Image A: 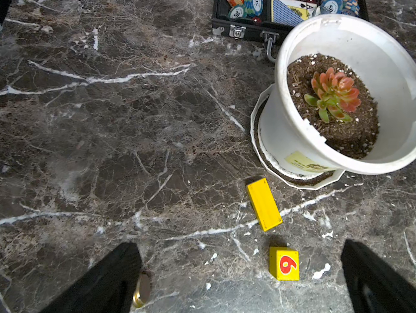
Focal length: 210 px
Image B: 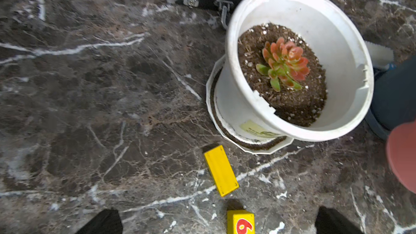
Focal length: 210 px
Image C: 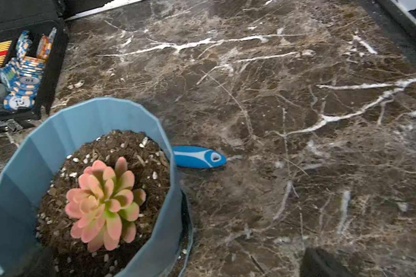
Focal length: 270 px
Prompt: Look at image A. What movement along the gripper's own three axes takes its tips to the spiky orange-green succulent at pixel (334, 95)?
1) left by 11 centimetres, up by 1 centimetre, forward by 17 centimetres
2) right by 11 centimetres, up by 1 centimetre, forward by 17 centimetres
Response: 2

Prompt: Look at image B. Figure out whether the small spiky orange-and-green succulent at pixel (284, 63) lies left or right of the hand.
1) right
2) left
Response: 1

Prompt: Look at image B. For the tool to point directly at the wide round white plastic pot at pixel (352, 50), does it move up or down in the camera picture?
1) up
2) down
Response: 1

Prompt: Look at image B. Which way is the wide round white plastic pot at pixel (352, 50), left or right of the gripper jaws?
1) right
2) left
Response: 1

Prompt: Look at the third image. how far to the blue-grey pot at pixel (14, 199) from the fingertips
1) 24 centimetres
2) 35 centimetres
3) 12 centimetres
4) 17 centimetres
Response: 4

